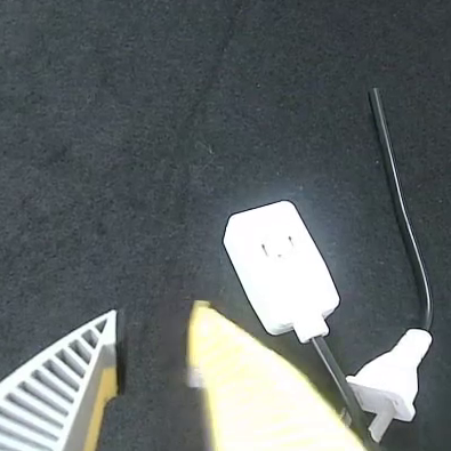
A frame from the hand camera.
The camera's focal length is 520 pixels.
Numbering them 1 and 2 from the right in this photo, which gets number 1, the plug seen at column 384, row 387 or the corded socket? The plug.
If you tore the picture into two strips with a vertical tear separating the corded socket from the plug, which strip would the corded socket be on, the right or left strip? Left.
